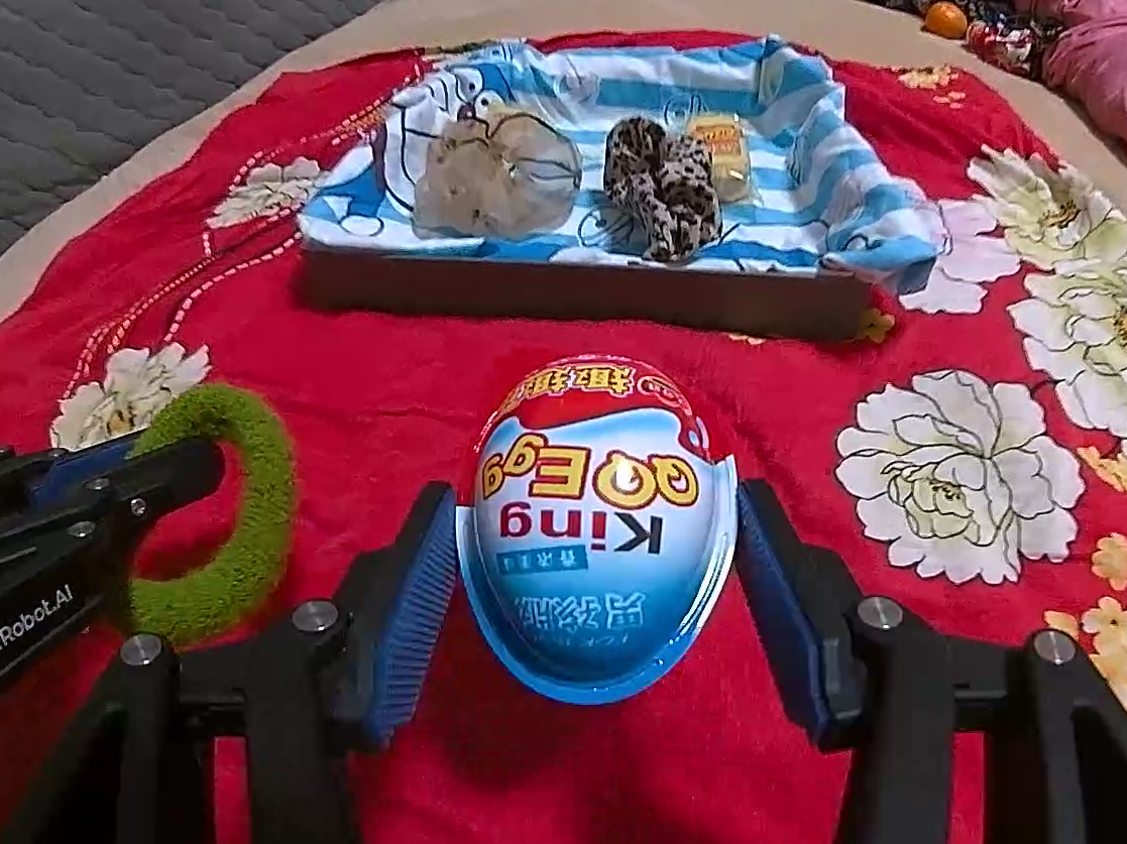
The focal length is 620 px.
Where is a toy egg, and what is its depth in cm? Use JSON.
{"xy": [601, 535], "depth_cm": 9.1}
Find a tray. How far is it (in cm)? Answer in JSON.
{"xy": [586, 284], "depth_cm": 30.2}
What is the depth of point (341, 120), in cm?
51.6
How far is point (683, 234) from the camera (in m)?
0.292
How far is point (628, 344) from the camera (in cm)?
29.4
